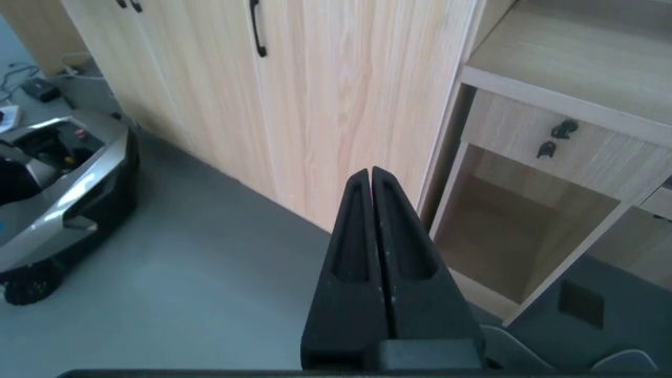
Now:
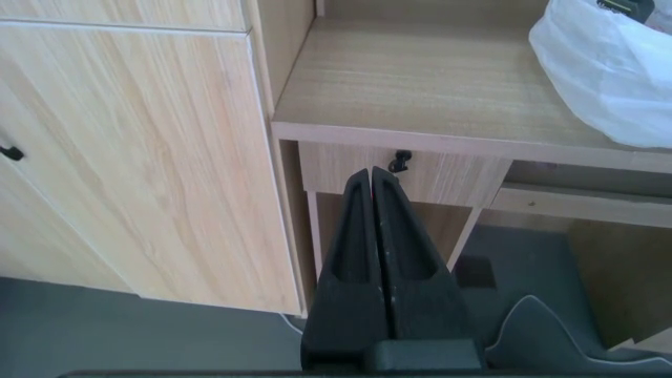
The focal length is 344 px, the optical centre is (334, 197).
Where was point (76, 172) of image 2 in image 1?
[292, 77]
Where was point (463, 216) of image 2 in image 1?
[605, 211]
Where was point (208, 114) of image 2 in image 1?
[416, 49]
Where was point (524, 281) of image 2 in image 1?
[638, 335]
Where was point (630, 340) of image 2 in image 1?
out of view
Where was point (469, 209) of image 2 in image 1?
[616, 203]
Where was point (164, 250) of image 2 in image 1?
[319, 163]
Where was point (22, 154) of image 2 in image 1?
[266, 53]
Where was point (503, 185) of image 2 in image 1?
[664, 185]
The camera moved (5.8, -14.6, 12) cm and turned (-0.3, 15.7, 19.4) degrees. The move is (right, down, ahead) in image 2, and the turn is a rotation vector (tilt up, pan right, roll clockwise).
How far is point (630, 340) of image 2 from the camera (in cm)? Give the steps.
Match in image 1: out of view, so can't triangulate
Depth by eye ≈ 91.5 cm
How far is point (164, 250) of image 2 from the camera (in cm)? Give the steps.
Match in image 1: (319, 163)
Lens distortion: small
With the camera's turn undone = (319, 163) rotated by (0.3, -15.7, -19.4) degrees = (211, 183)
Shift in y = 183 − 250 = -67 px
Pixels from centre = 183 − 197 = -14 px
Depth = (focal length × move down − pixels from centre × move ahead) ÷ shift = (344 × (-14.6) − (-14) × 12) ÷ (-67) = (-5022.4 − (-168)) ÷ (-67) = -4854.4 ÷ (-67) = 72.5 cm
